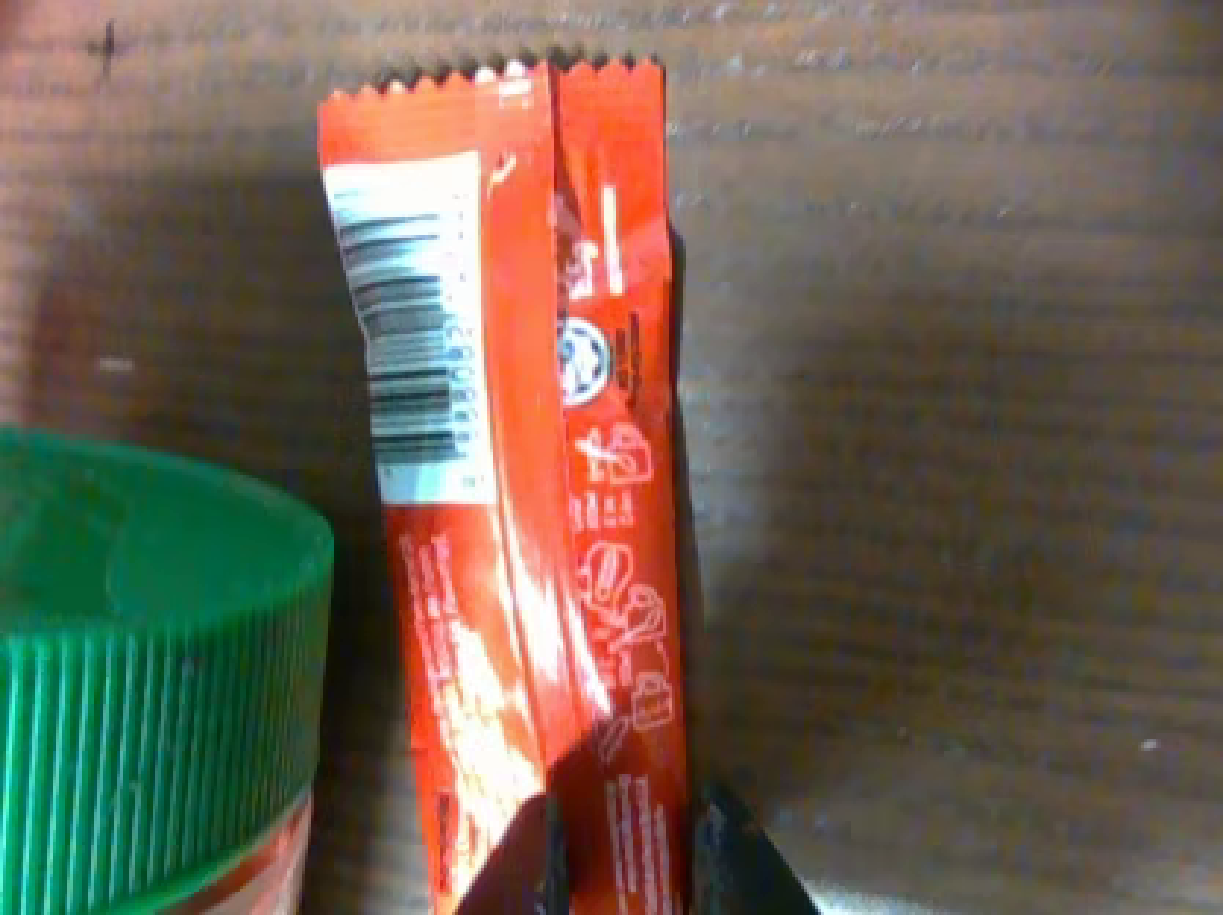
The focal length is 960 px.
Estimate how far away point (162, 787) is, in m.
0.069
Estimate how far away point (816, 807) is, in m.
0.096
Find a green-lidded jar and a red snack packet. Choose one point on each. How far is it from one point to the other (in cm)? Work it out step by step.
Green-lidded jar: at (7, 614), depth: about 6.6 cm
Red snack packet: at (494, 174), depth: about 9.1 cm
Difference across the image: about 5.0 cm
Depth difference = 9.1 - 6.6 = 2.5 cm
Total distance = sqrt(difference across the image^2 + depth difference^2) = sqrt(5.0^2 + 2.5^2) = 5.6 cm
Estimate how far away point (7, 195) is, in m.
0.112
